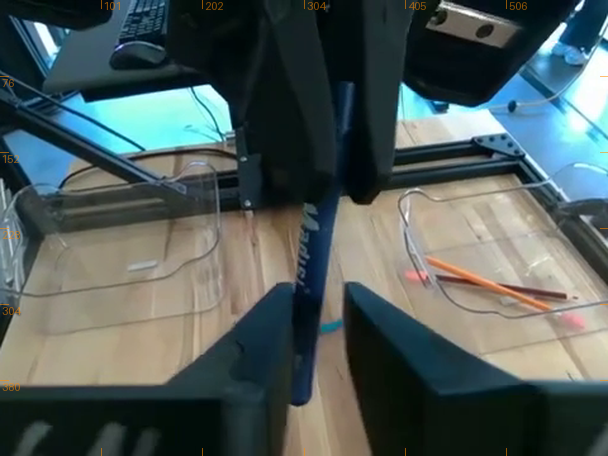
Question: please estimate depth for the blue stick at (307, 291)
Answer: The depth at the blue stick at (307, 291) is 106 millimeters.

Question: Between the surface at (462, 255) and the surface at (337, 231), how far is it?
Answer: The real-world distance between the surface at (337, 231) and the surface at (462, 255) is approximately 165 millimeters.

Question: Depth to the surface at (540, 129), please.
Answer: The range from the camera to the surface at (540, 129) is 2313 millimeters.

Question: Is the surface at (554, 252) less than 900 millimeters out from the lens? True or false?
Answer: True.

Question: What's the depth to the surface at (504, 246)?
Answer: The distance between the camera and the surface at (504, 246) comes out to 547 millimeters.

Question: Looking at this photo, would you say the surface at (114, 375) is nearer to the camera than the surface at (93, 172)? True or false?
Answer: True.

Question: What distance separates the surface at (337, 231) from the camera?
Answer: Measured from the camera, the surface at (337, 231) is 573 millimeters away.

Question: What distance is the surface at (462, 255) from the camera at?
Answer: In camera coordinates, the surface at (462, 255) has a depth of 538 millimeters.

